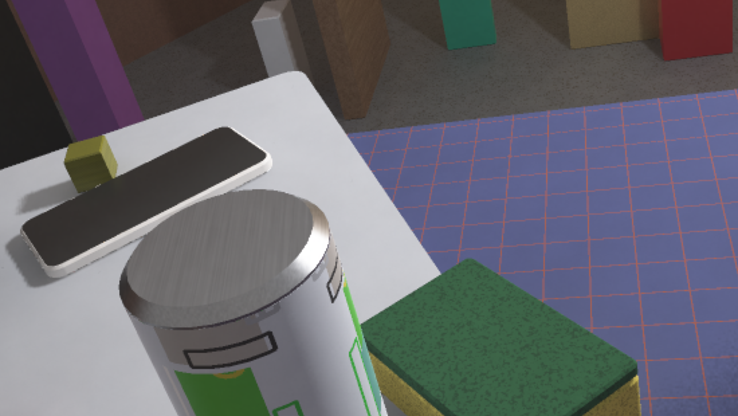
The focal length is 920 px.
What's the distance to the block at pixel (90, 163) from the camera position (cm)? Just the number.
58.3
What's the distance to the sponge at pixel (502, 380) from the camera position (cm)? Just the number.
33.0
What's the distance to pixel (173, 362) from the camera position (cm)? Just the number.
26.4
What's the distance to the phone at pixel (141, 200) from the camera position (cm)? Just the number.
55.0
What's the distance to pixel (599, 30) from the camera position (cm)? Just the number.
268.8
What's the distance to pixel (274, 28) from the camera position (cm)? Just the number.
268.4
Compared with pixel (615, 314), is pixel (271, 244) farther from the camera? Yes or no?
no
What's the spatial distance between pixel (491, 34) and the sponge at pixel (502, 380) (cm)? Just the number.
263.2
